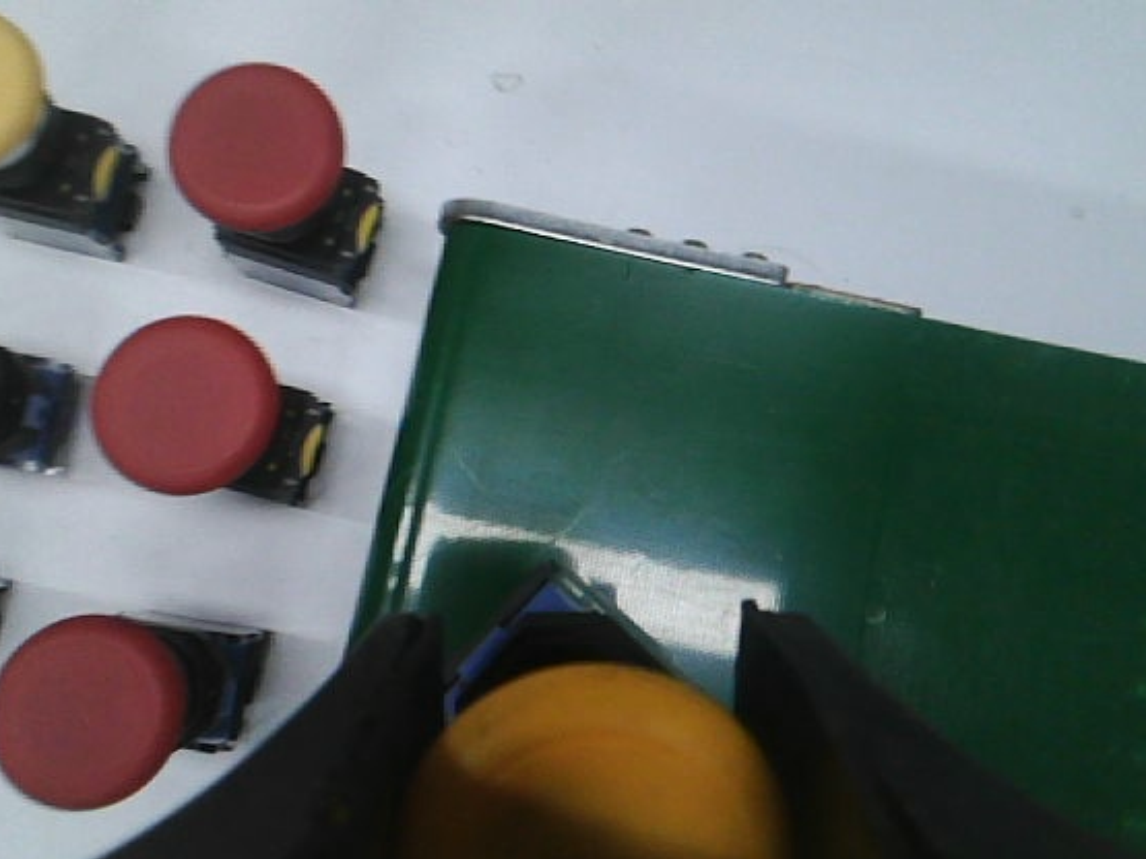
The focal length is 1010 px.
the red button seen at 257,133, width
(A) 6.5 centimeters
(B) 1.2 centimeters
(C) 2.1 centimeters
(D) 3.7 centimeters
=> D
